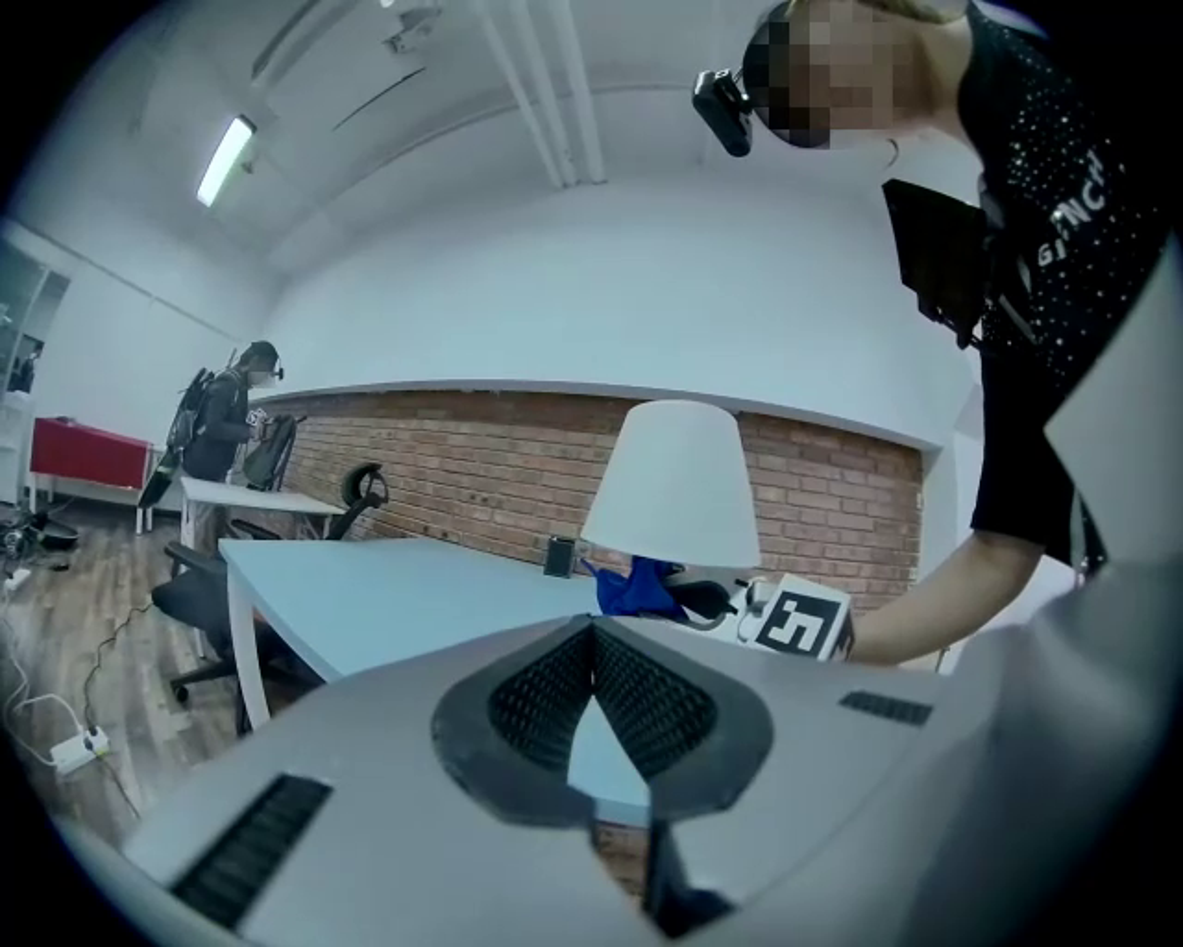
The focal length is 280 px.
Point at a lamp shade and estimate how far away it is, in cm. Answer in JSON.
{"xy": [675, 491], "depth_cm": 26.8}
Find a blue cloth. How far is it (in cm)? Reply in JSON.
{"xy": [634, 592], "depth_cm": 27.0}
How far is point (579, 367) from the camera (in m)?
0.980
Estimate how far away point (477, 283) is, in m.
1.157
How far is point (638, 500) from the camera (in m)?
0.277
